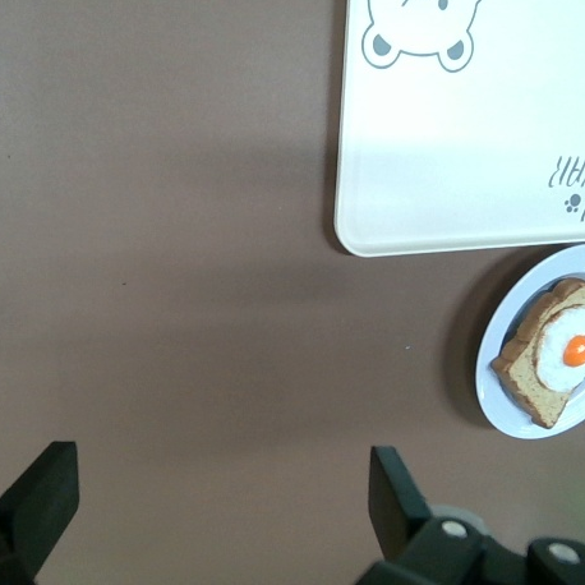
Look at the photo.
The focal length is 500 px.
[request] Would lining up on the cream bear tray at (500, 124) mean heading right?
[reply] Yes.
[request] What's the approach distance from the fingertips to the cream bear tray?
[reply] Roughly 29.7 cm.
